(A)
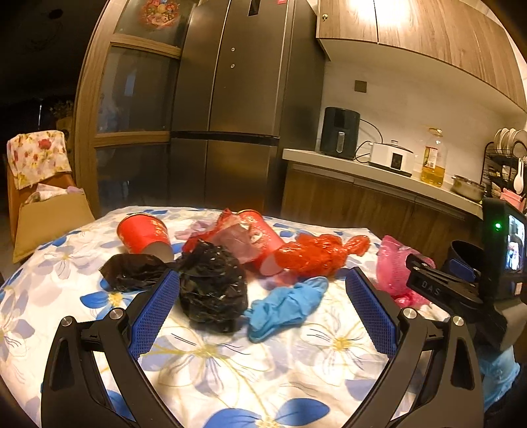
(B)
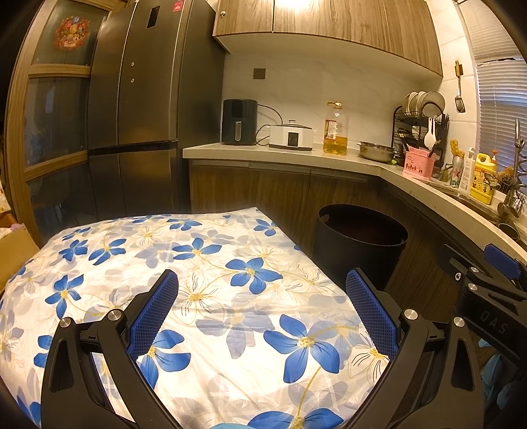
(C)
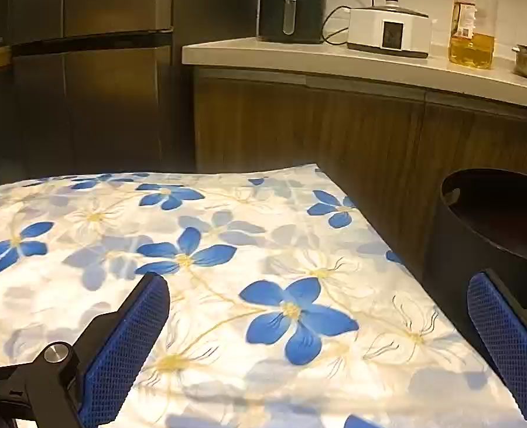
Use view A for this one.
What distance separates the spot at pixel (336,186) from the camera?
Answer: 0.856 m.
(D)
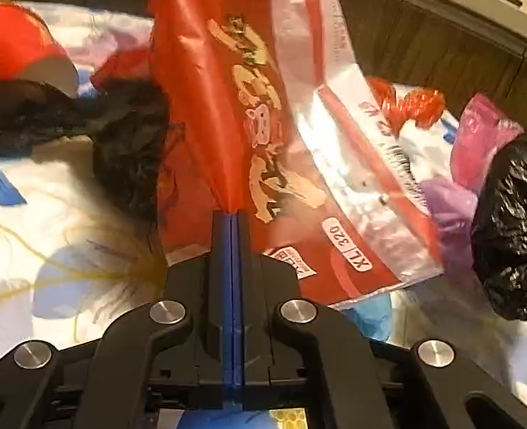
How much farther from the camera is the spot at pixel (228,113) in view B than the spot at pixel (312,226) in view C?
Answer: 0.694 m.
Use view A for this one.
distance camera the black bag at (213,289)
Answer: 0.167 m.
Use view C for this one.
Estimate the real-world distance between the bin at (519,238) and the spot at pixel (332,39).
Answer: 1.036 m.
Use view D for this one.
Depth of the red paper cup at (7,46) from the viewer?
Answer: 0.215 m.
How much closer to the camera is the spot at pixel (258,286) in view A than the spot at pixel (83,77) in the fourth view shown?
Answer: 0.057 m.
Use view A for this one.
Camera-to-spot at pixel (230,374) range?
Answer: 0.135 m.
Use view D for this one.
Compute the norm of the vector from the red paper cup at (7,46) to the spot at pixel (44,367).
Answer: 0.224 m.
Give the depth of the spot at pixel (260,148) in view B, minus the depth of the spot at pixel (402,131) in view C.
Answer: 0.196 m.
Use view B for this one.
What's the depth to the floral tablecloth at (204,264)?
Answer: 0.360 m.
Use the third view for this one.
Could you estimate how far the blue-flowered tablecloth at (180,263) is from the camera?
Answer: 0.355 m.
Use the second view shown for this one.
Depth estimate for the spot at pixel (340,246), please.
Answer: 0.365 m.
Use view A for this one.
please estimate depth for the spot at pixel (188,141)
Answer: 1.038 m.
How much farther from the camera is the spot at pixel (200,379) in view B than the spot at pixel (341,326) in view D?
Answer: 0.085 m.
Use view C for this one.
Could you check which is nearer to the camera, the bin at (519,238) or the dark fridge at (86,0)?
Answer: The bin.
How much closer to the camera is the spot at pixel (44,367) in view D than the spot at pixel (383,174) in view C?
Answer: 0.833 m.
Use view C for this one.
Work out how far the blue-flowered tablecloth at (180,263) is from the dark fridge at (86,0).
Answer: 0.861 m.
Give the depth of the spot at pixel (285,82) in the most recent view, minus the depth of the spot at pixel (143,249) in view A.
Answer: -0.062 m.
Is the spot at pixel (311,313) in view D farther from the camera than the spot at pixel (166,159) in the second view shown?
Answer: No.
